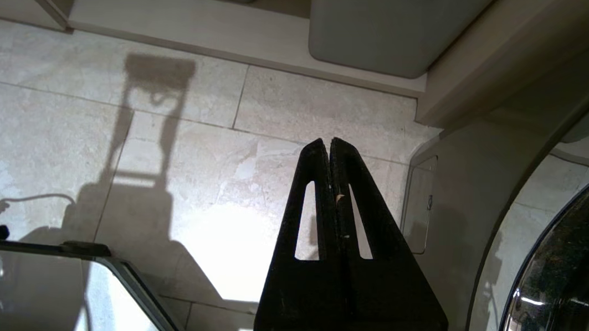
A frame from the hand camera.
The depth of the spot at column 33, row 185 is 26.6 inches.
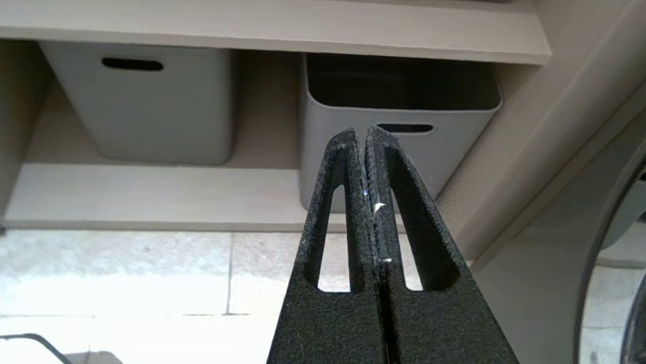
The depth of the spot at column 459, row 164 is 28.7 inches.
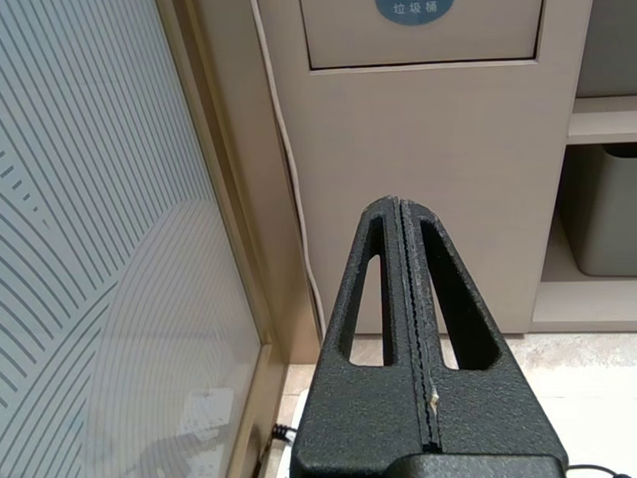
The depth of the spot at column 159, row 420 is 22.2 inches.
